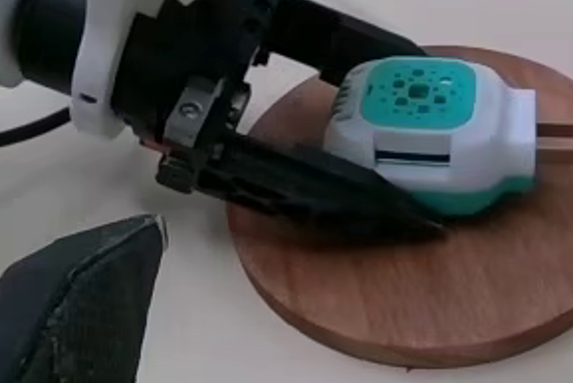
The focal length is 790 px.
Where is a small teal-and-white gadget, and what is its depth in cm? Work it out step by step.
Position in the image: (439, 126)
Edges: (345, 78), (534, 177)
Size in pixels = √((534 − 345)² + (177 − 78)²) = 213 px
Real size ≈ 6.5 cm
Depth = focal length × real size / size in pixels = 790 × 6.5 / 213 = 24.1 cm
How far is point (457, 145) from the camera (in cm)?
22.5
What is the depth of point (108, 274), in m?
0.082
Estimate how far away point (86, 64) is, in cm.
21.5
